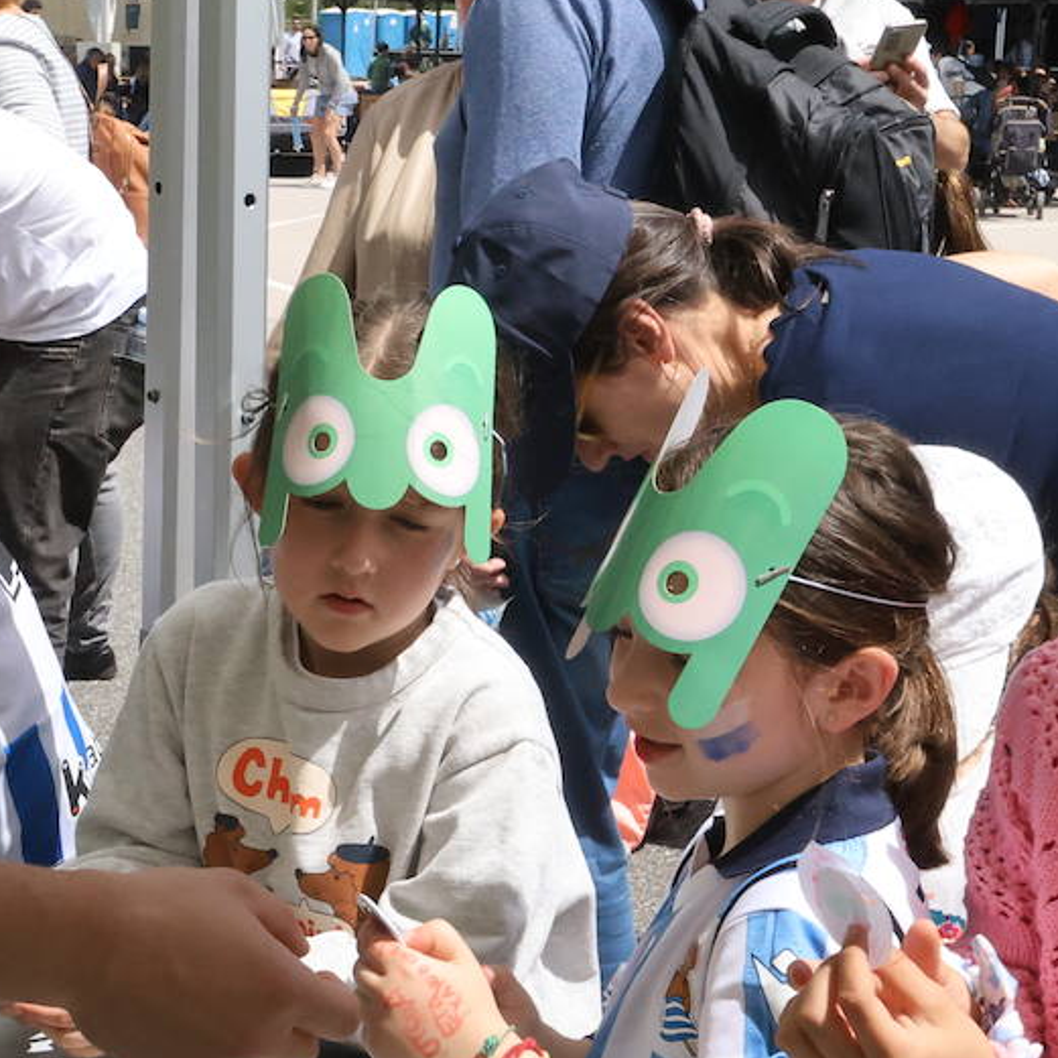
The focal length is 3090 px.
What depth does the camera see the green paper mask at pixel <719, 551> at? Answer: approx. 1.599 metres
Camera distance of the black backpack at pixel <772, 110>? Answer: approx. 2.932 metres
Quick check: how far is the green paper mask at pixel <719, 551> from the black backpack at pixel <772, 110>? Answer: approx. 1.445 metres
